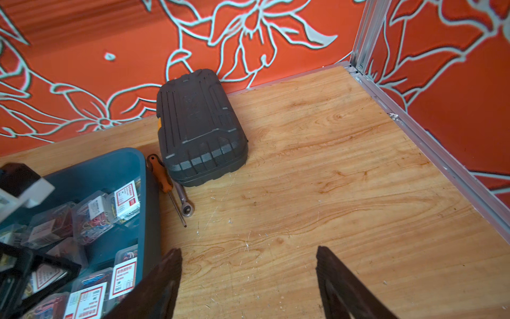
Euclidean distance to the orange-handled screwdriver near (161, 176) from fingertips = 0.283 metres
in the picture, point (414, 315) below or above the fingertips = below
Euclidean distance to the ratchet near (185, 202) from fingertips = 0.237 metres
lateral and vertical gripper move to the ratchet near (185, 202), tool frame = left: 0.112 metres, down: 0.113 metres
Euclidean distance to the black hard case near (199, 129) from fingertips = 0.245 metres
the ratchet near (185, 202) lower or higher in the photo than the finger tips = higher
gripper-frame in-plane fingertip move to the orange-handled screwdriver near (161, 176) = left: 0.164 metres, down: 0.090 metres
